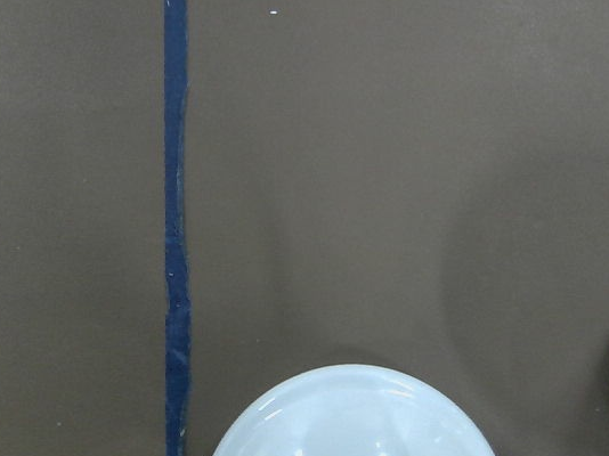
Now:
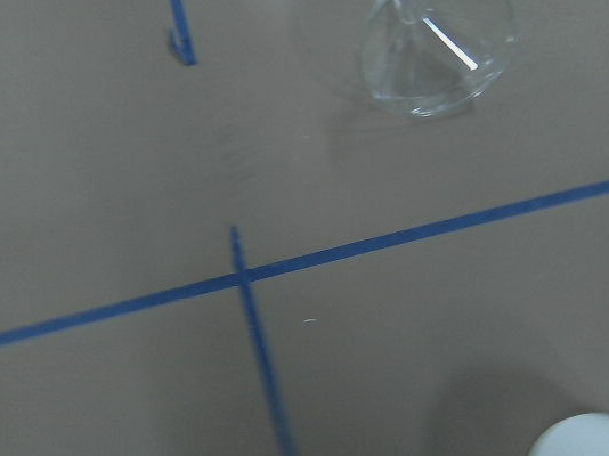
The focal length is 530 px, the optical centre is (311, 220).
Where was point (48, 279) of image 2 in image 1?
out of view
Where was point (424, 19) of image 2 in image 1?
out of view
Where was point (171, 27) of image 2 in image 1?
out of view
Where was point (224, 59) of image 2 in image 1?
out of view
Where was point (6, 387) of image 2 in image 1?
out of view
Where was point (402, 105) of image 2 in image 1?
out of view
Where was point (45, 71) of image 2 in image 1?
out of view
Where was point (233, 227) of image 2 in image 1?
out of view
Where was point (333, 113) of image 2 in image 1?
out of view
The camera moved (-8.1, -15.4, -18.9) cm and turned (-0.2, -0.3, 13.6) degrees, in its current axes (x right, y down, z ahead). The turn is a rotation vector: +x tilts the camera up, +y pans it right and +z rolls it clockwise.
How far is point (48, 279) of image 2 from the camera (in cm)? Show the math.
In image 1: out of view, so can't triangulate
Estimated depth ~ 42.1 cm
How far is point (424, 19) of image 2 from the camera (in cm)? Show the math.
In image 1: out of view, so can't triangulate
Estimated depth ~ 43.5 cm
